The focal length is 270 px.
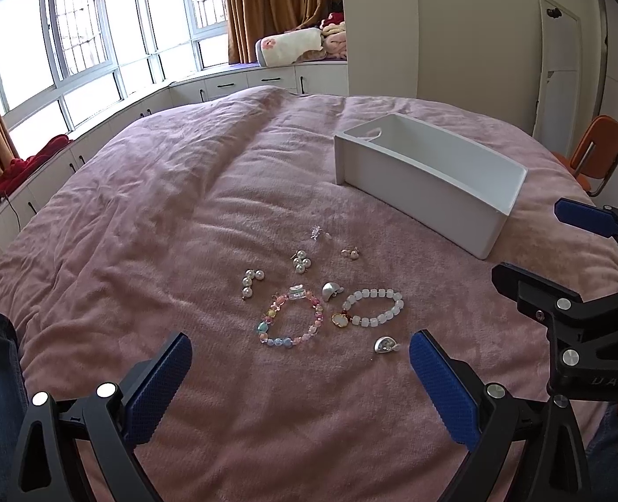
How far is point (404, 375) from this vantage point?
254mm

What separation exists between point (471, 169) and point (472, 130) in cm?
36.6

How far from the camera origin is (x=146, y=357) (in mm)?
247

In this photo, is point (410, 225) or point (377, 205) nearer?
point (410, 225)

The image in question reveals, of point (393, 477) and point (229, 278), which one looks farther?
point (229, 278)

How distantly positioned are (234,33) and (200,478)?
2647 mm

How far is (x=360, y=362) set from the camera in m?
0.267

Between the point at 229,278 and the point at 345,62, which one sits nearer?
the point at 229,278

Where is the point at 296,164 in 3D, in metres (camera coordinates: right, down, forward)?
(-0.023, -0.168, 0.509)

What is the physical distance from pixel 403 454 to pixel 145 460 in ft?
0.834

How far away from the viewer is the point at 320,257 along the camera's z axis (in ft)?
1.178

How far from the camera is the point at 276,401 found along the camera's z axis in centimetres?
23.3

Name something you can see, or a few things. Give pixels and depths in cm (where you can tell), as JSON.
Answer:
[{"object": "empty white box", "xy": [428, 179], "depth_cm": 33.4}, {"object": "orange chair", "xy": [596, 152]}, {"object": "pastel bead bracelet", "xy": [290, 320]}, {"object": "pearl clip", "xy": [247, 293], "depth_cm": 31.3}, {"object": "white bead bracelet", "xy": [373, 312]}, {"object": "pink bedspread", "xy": [208, 183], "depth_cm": 47.1}]

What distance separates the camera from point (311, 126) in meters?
0.645

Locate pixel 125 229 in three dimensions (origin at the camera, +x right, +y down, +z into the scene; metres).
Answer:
(-0.308, -0.038, 0.381)

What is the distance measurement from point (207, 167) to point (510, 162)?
561 millimetres

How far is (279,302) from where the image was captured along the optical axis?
0.313 metres

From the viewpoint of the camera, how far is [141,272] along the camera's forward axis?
0.326 m
